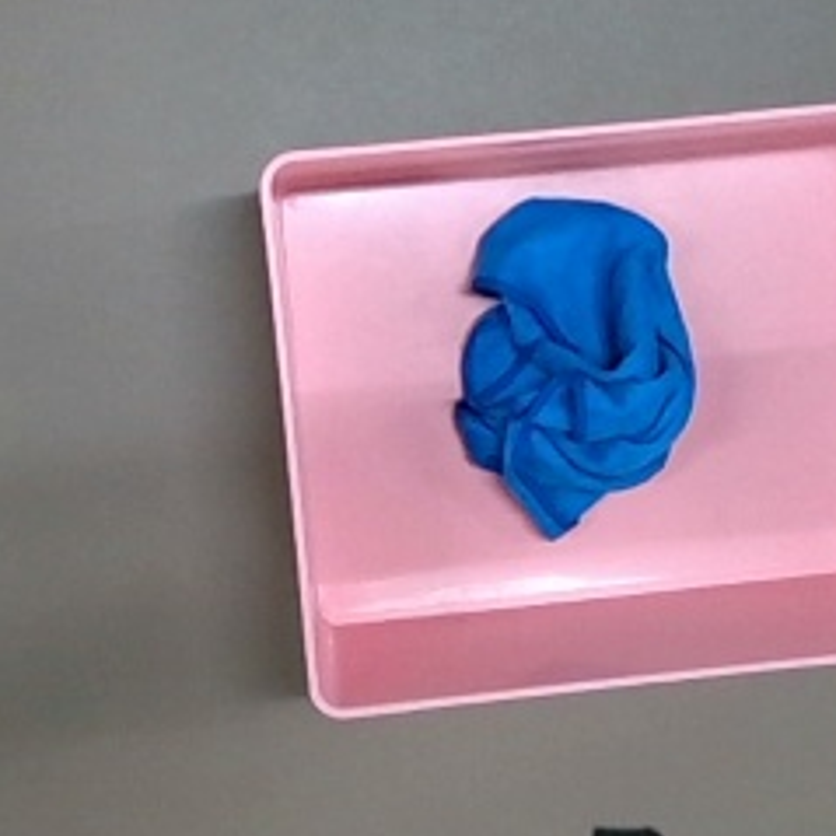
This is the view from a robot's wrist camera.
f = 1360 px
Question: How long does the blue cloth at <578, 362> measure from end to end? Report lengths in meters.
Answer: about 0.16m

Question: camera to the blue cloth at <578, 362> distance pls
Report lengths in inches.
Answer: about 25in

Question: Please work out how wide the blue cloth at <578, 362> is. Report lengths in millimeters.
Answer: about 108mm

